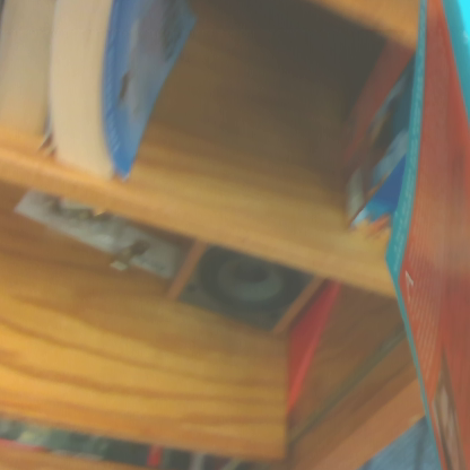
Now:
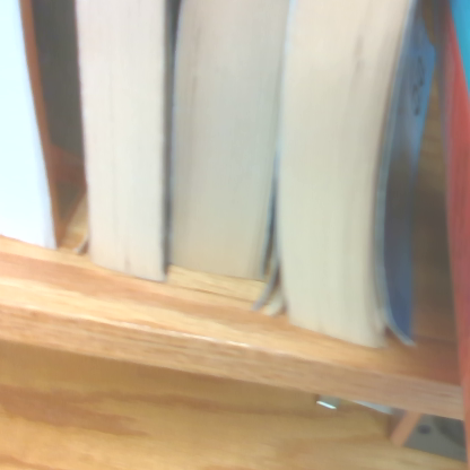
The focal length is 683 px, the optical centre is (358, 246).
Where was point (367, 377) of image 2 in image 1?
[97, 192]
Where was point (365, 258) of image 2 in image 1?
[96, 129]
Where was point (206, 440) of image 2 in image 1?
[21, 278]
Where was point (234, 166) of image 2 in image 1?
[29, 75]
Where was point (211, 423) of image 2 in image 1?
[27, 268]
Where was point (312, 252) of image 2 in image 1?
[69, 123]
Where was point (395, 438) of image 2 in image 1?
[170, 294]
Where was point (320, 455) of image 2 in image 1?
[110, 299]
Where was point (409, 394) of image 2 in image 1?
[121, 205]
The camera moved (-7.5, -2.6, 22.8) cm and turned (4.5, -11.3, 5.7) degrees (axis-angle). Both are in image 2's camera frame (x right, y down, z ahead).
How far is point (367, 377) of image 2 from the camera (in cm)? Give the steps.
Match in image 1: (97, 192)
Lens distortion: small
Without the rotation = (97, 192) rotated by (-4.5, 11.3, -5.7) degrees = (241, 266)
Parallax in x = 241 - 367 = -126 px
Pixels from centre = 241 - 358 = -117 px
Depth = (focal length · move right - pixels from centre · move ahead) / parallax = (683 · (-7.5) - (-117) · 22.8) / (-126) = (-5122.5 - (-2667.6)) / (-126) = -2454.9 / (-126) = 19.5 cm
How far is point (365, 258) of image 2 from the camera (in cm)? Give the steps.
Match in image 1: (96, 129)
Lens distortion: small
Without the rotation = (96, 129) rotated by (-4.5, 11.3, -5.7) degrees = (236, 207)
Parallax in x = 236 - 365 = -129 px
Pixels from centre = 236 - 358 = -122 px
Depth = (focal length · move right - pixels from centre · move ahead) / parallax = (683 · (-7.5) - (-122) · 22.8) / (-129) = (-5122.5 - (-2781.6)) / (-129) = -2340.9 / (-129) = 18.1 cm
